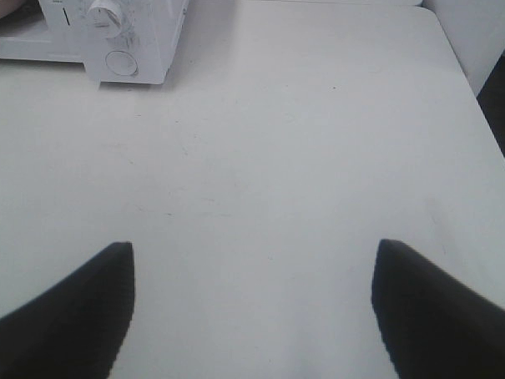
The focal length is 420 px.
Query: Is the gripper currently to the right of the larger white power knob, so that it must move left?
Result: Yes.
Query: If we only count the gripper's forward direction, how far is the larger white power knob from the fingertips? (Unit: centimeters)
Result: 35.8
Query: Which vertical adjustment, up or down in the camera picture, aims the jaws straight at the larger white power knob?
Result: up
